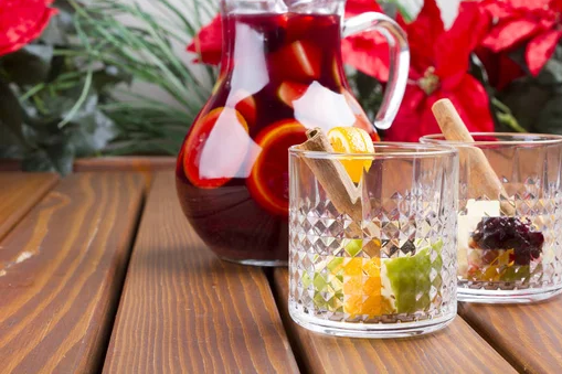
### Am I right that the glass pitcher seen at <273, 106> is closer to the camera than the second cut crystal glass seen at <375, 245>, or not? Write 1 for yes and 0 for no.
0

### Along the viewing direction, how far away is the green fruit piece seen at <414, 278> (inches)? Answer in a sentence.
The depth is 31.7 in.

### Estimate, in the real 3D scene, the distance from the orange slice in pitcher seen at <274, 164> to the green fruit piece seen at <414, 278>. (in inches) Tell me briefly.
Close to 6.5 in.

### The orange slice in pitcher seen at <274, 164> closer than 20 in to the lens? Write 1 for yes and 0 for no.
0

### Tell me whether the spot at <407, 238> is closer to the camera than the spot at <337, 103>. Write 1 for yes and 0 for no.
1

